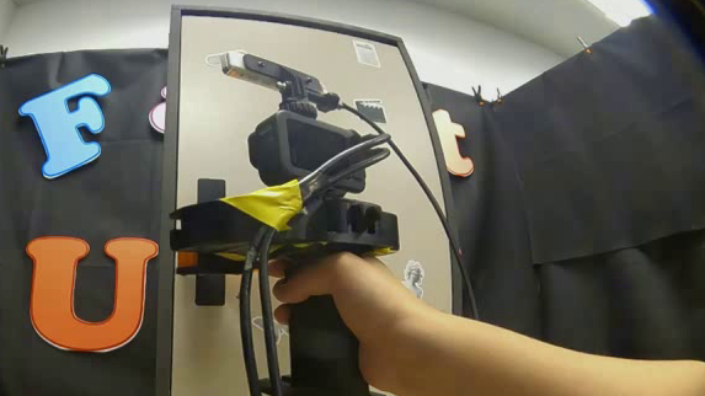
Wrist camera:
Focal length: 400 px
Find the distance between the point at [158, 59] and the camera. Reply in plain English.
Relative to the camera, the point at [158, 59] sits at a depth of 40 inches.
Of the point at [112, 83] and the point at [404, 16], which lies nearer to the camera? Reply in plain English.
For the point at [112, 83] versus the point at [404, 16], closer to the camera is the point at [112, 83].
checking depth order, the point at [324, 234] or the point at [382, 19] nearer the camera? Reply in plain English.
Comparing the point at [324, 234] and the point at [382, 19], the smaller distance from the camera belongs to the point at [324, 234].
